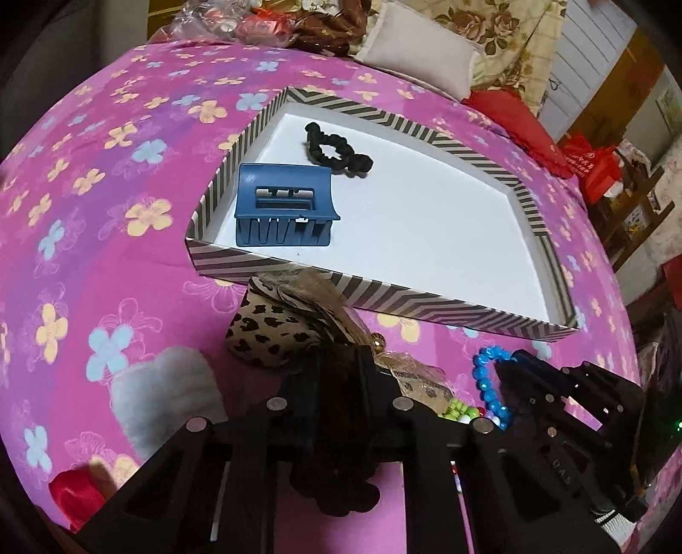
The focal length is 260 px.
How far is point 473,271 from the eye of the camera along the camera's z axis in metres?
0.214

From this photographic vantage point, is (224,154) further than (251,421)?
Yes

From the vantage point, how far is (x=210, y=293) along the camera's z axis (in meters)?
0.144

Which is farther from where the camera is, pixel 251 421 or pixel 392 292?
pixel 392 292

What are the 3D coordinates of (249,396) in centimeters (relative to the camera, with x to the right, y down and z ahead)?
(-4.8, 5.8, 12.4)

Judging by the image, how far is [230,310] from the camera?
143 millimetres

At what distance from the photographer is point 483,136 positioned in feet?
1.460

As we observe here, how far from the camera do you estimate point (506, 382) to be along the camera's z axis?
0.533 feet

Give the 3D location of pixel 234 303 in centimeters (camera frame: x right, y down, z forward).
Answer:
(-6.3, 1.0, 14.6)

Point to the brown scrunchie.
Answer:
[333, 426]

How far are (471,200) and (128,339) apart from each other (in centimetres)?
34.4

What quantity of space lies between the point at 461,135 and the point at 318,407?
1.640ft

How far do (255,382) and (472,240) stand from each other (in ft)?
0.740

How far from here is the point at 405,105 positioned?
34.6cm

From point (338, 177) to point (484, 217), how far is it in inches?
6.79

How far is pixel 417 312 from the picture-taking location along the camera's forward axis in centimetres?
16.0

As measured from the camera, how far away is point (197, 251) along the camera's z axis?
12.0cm

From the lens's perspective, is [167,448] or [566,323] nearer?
[167,448]
